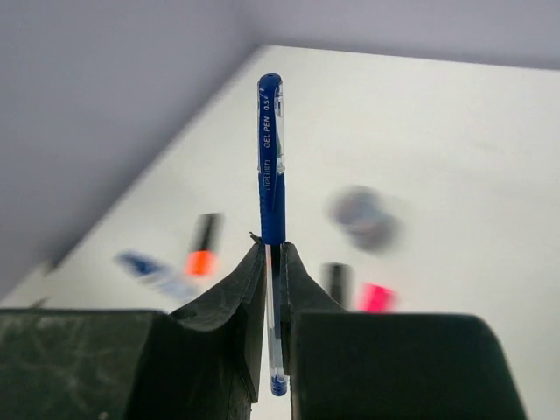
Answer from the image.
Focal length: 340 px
camera proximity pixel (121, 193) vs pixel (7, 171) = pixel (7, 171)
pixel (151, 129) distance to camera = 0.759 m
Distance (pixel (353, 87), pixel (151, 129)) = 0.446 m
depth to pixel (353, 87) = 0.604 m
measured depth of pixel (421, 203) = 0.422 m
pixel (322, 168) distance from viewpoint = 0.525 m
